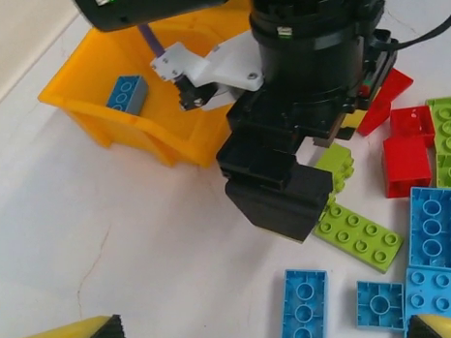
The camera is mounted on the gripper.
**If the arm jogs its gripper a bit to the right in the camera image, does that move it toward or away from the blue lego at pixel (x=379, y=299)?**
toward

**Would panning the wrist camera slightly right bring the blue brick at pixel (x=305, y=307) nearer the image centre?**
yes

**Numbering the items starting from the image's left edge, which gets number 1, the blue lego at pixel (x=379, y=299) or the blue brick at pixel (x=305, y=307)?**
the blue brick

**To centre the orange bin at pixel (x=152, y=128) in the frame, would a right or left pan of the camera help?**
left

